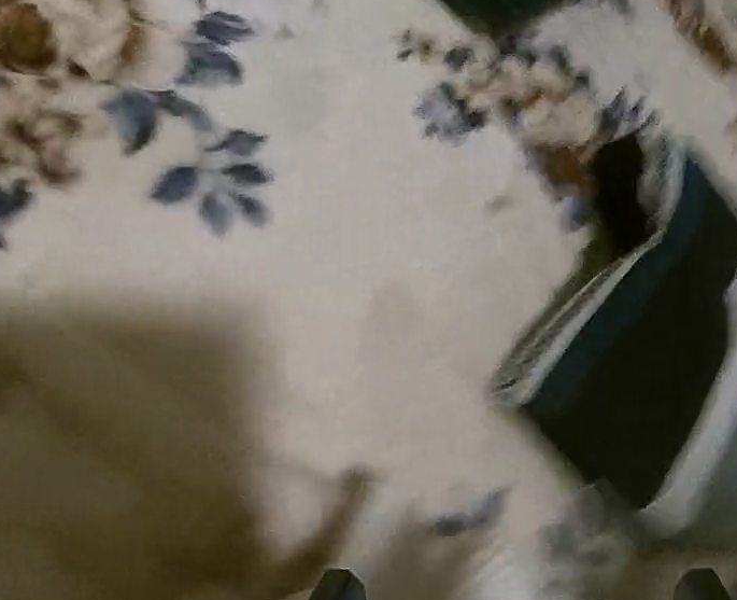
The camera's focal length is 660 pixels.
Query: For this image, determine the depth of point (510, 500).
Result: Approx. 30.0 centimeters.
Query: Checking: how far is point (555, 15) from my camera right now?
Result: Approx. 44.8 centimeters.
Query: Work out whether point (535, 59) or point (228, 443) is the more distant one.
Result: Point (535, 59).
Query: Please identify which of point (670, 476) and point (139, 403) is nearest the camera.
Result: Point (139, 403).
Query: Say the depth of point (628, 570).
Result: Approx. 33.2 centimeters.
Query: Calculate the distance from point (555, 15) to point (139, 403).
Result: Approx. 39.5 centimeters.
